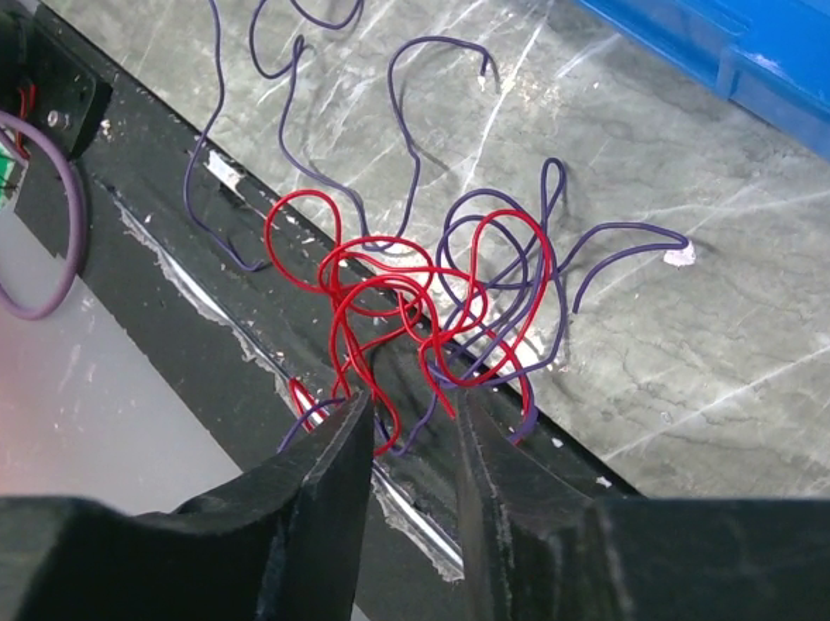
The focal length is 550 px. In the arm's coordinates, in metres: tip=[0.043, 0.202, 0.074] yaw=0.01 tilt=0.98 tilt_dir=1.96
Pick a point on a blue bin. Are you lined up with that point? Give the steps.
Blue bin: at (792, 59)
Going straight down, the gripper lands at: (510, 384)
Gap right in the image: about 0.088 m
Gap up in the image: about 0.080 m
Image right, in the arm's axes = (cos(yaw), sin(yaw)) = (cos(0.01), sin(0.01)) = (1.000, 0.010)
Image up, in the arm's axes = (-sin(yaw), cos(yaw)) = (-0.010, 1.000)
Move = gap right * image right + gap up * image up = 0.088 * (1.000, 0.010) + 0.080 * (-0.010, 1.000) = (0.087, 0.081) m
New position = tip + move = (0.043, 0.202) + (0.087, 0.081) = (0.130, 0.283) m
Distance to move = sqrt(0.087^2 + 0.081^2) = 0.119 m
Lined up (within 0.02 m)? 0.119 >= 0.02, so no
